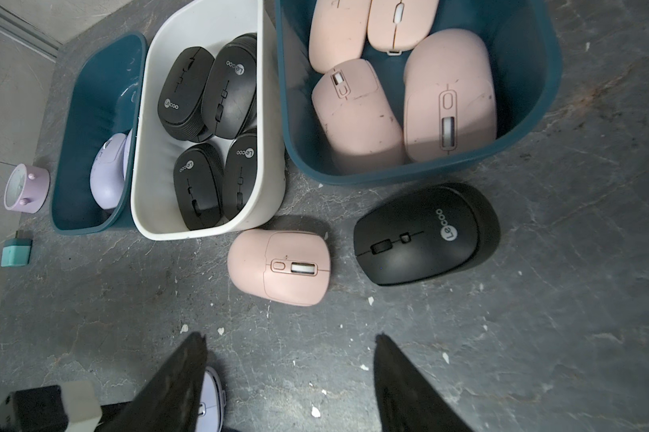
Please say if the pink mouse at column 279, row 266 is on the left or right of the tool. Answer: left
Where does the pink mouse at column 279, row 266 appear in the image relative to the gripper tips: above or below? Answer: above
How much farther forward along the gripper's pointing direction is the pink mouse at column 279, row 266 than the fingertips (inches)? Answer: 4.5 inches
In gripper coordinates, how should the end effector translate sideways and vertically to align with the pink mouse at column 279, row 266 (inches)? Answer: left by 0.5 inches, then down by 2.5 inches
